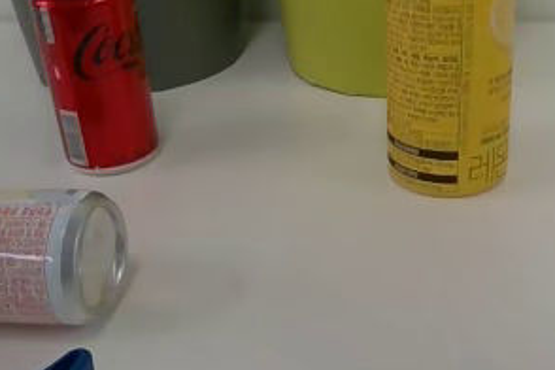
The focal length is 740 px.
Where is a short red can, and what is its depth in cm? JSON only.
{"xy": [89, 40], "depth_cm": 37.6}
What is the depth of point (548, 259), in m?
0.33
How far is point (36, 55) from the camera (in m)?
0.53
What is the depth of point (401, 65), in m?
0.35
